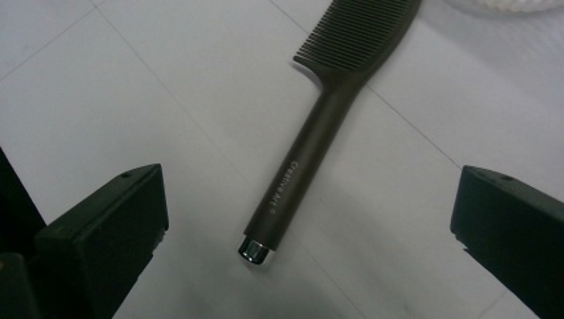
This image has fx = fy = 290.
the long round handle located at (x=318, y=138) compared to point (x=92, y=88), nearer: The long round handle located at (x=318, y=138)
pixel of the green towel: No green towel visible
